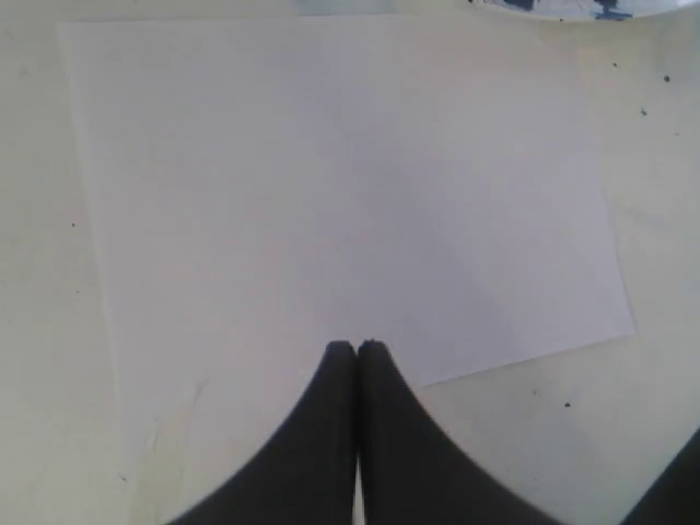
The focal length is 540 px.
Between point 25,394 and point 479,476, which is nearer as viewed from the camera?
point 479,476

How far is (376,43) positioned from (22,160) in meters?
0.196

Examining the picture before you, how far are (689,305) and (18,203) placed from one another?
0.386 m

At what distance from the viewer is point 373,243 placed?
299mm

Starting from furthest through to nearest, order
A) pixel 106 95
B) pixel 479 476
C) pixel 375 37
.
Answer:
pixel 375 37 → pixel 106 95 → pixel 479 476

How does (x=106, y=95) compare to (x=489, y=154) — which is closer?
(x=106, y=95)

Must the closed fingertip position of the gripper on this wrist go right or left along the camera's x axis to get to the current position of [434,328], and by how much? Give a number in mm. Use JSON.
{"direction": "right", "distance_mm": 47}

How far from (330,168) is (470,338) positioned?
124 mm

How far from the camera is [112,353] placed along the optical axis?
26.1 centimetres

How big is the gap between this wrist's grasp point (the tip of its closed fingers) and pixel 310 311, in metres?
0.171

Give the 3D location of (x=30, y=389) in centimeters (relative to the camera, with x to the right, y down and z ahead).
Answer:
(-14.6, 6.9, 25.0)

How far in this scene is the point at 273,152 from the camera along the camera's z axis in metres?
0.291

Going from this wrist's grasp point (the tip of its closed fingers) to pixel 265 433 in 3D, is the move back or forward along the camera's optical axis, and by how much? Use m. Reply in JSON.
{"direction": "forward", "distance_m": 0.154}

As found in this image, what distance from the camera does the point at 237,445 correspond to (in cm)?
27.1

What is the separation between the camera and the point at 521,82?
338mm

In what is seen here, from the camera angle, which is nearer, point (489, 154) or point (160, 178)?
point (160, 178)

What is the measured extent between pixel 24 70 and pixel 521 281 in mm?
285

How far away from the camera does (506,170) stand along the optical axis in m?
0.327

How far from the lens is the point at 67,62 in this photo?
0.269 metres

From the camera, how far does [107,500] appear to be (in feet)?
0.828

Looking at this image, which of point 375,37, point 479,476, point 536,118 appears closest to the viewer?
point 479,476

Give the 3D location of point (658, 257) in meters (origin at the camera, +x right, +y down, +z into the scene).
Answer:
(0.197, 0.012, 0.344)

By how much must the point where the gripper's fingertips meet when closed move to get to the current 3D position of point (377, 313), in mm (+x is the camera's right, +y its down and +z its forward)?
(15, 9, 177)

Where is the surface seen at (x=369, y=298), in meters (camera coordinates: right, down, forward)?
(0.012, 0.033, 0.296)

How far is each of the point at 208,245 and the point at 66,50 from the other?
118mm

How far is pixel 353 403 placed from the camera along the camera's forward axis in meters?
0.090

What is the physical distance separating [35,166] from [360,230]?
0.164 metres
